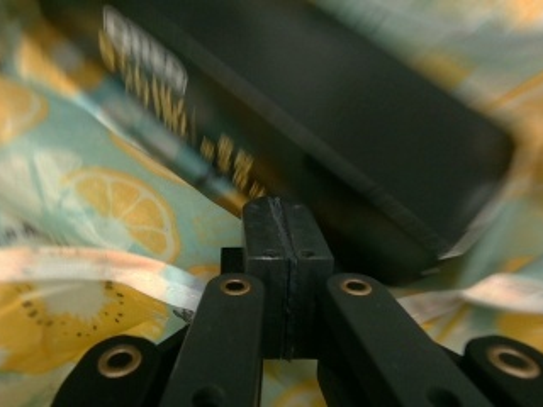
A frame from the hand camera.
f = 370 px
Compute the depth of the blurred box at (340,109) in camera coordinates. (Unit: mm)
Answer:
103
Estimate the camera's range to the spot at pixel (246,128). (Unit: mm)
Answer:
109
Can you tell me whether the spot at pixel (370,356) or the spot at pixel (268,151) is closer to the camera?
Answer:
spot at pixel (370,356)
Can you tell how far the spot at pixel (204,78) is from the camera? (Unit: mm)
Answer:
107
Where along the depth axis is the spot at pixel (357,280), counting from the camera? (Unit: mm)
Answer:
73
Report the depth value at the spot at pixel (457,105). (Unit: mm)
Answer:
110
